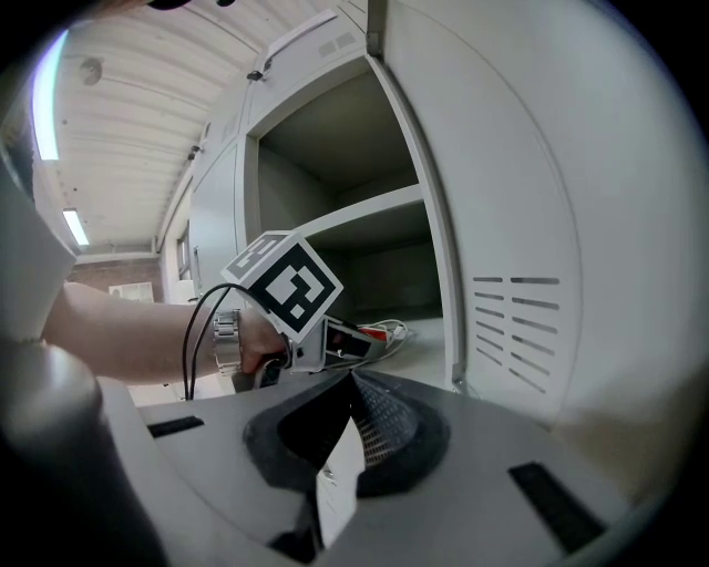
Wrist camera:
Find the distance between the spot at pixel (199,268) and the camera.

Roughly 12.5 in from the viewpoint.

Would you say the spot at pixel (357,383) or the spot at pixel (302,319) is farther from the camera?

I'd go with the spot at pixel (302,319).

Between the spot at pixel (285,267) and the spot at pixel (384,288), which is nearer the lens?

The spot at pixel (285,267) is closest.

